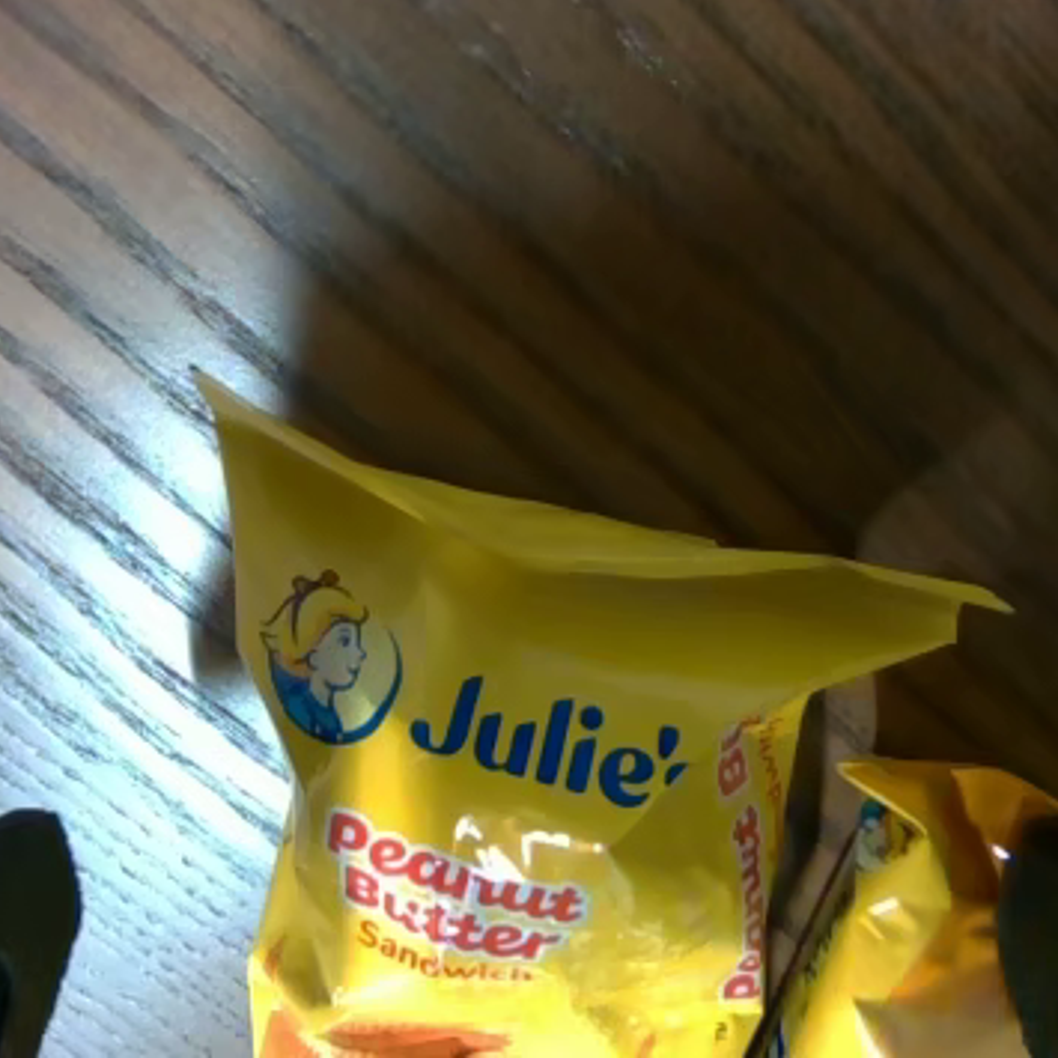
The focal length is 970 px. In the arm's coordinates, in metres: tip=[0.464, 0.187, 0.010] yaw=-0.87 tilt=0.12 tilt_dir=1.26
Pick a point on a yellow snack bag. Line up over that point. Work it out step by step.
Yellow snack bag: pixel (537, 669)
Spot straight below the gripper: (518, 865)
Error right in the image: about 0.002 m
Error up in the image: about 0.027 m
Image right, in the arm's axes = (cos(yaw), sin(yaw)) = (cos(-0.87), sin(-0.87)) = (0.645, -0.764)
Image up, in the arm's axes = (-sin(yaw), cos(yaw)) = (0.764, 0.645)
Move = error right * image right + error up * image up = 0.002 * (0.645, -0.764) + 0.027 * (0.764, 0.645) = (0.022, 0.016) m
New position = tip + move = (0.464, 0.187) + (0.022, 0.016) = (0.486, 0.203) m
Distance to move = sqrt(0.022^2 + 0.016^2) = 0.027 m
Already lined up (within 0.02 m)? 0.027 >= 0.02, so no
